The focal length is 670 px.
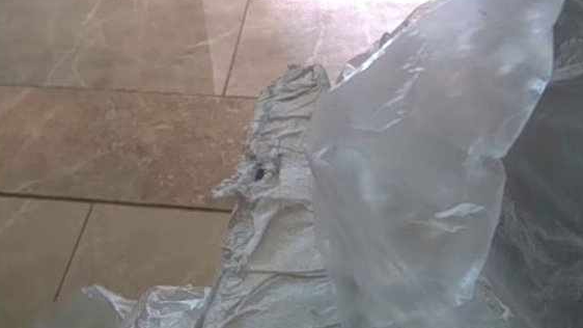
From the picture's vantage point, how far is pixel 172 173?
1032 mm

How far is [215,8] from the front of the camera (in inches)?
52.44

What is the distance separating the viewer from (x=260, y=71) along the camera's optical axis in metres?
1.20

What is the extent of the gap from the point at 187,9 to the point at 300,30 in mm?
239

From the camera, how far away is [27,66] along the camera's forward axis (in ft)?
3.98

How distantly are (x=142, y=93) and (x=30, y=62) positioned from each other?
0.24m

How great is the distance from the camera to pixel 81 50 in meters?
1.25

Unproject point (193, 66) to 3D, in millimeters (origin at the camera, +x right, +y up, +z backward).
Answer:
(-179, 176, -1208)

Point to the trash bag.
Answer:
[489, 97]

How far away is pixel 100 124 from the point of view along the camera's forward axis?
111.1cm

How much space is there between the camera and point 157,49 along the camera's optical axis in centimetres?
124.3

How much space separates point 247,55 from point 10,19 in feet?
1.64

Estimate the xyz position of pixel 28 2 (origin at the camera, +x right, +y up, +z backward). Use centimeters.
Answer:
(-54.6, 33.4, -136.1)

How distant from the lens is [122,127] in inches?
43.40
